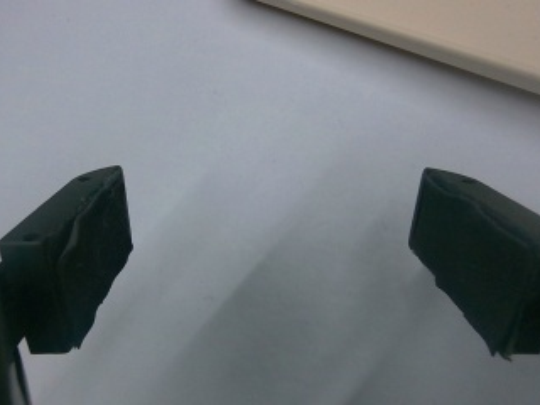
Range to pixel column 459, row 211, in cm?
8.3
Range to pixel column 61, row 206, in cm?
7.5
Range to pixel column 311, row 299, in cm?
11.4
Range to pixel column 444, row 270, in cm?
8.9
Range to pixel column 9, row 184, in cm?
18.0
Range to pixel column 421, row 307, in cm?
10.6
